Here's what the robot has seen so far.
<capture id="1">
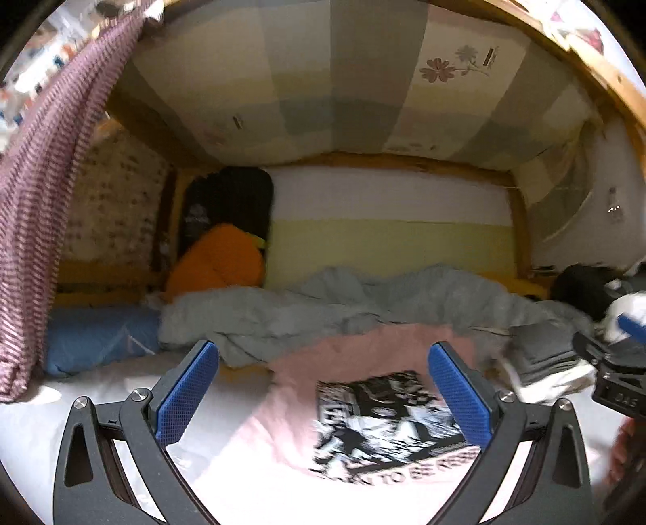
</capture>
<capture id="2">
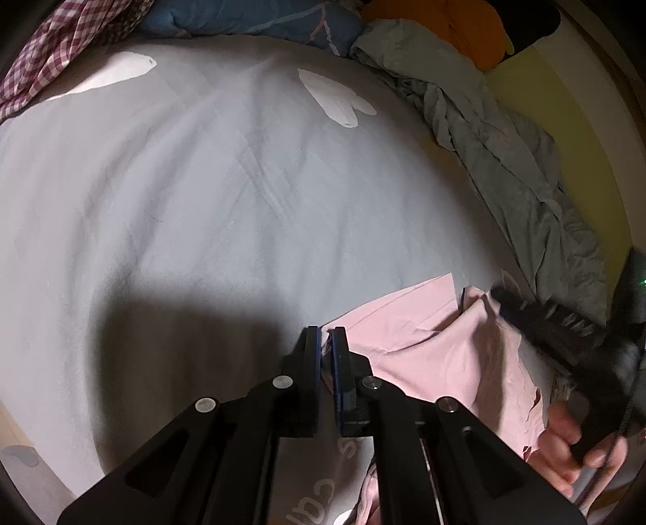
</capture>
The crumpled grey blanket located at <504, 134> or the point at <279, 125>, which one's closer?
the point at <279, 125>
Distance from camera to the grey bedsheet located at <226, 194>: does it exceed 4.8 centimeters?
yep
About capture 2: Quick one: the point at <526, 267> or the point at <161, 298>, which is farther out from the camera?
the point at <526, 267>
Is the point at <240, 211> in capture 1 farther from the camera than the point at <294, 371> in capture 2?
yep
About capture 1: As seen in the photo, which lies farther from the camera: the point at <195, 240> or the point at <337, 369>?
the point at <195, 240>
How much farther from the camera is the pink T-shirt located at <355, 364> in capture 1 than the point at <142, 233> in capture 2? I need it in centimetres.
52.0 centimeters
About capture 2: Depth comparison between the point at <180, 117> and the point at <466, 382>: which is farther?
the point at <466, 382>
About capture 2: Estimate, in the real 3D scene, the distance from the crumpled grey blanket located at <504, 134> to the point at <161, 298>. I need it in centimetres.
68.7 centimeters
